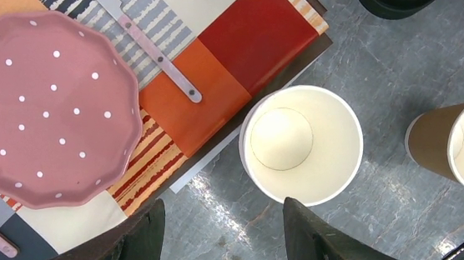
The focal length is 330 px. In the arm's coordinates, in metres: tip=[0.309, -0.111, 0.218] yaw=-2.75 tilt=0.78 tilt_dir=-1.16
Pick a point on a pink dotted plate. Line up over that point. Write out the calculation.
Pink dotted plate: at (42, 107)
Where the gripper would land: (229, 161)
Offset right in the image: about -0.192 m
Offset up in the image: about 0.058 m
Image right, in the arm's axes = (cos(yaw), sin(yaw)) = (cos(-2.75), sin(-2.75)) = (-0.924, -0.382)
Image up, in the arm's axes = (-sin(yaw), cos(yaw)) = (0.382, -0.924)
Move = offset right * image right + offset up * image up = -0.192 * (-0.924, -0.382) + 0.058 * (0.382, -0.924) = (0.200, 0.020) m
Goal = tip + move = (0.309, -0.111) + (0.200, 0.020) = (0.509, -0.091) m
Distance to move = sqrt(0.200^2 + 0.020^2) = 0.201 m
Already lined up (within 0.02 m)? 0.201 >= 0.02, so no
